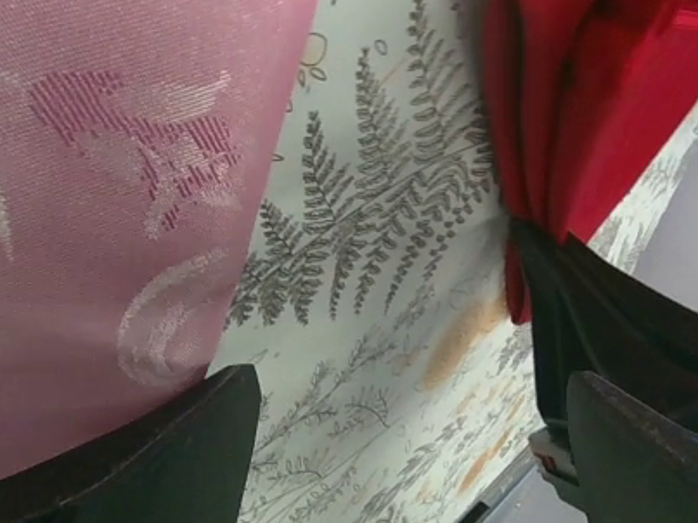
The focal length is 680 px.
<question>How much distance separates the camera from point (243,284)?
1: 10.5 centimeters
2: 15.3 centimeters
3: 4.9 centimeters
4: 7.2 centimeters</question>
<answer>2</answer>
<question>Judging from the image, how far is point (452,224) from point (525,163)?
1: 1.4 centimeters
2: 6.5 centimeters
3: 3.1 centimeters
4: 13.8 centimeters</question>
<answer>3</answer>
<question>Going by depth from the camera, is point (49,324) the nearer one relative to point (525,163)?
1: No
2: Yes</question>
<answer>2</answer>
